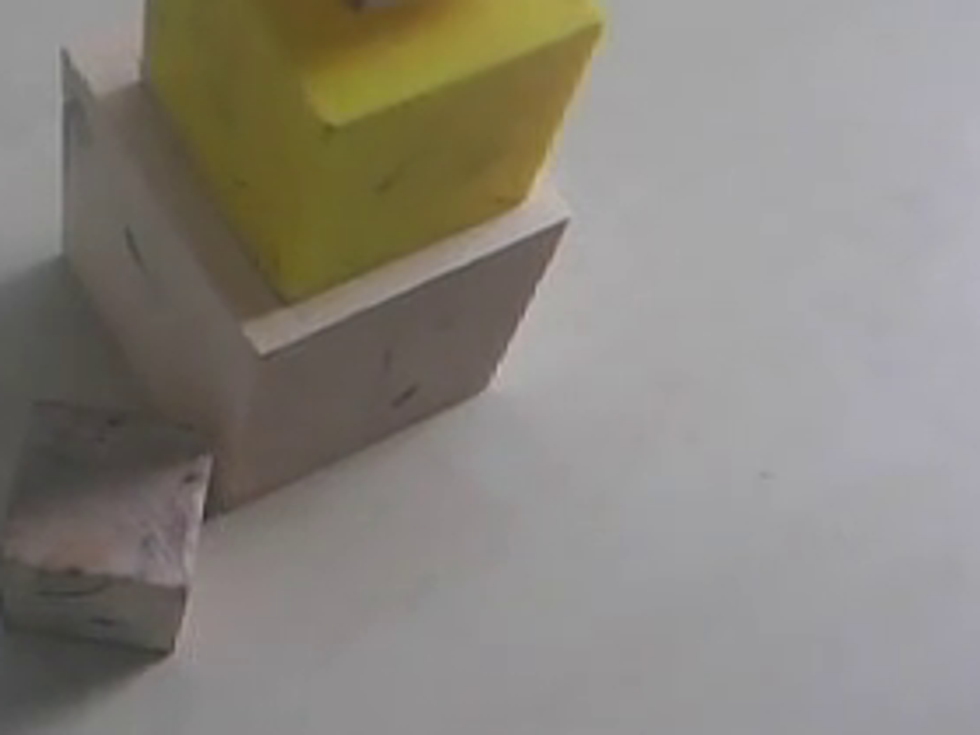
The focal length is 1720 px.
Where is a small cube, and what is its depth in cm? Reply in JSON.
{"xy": [110, 491], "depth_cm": 36.2}
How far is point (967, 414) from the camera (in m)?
0.466
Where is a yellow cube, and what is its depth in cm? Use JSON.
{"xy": [351, 134], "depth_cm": 29.8}
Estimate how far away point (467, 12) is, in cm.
30.4
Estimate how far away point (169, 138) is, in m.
0.352
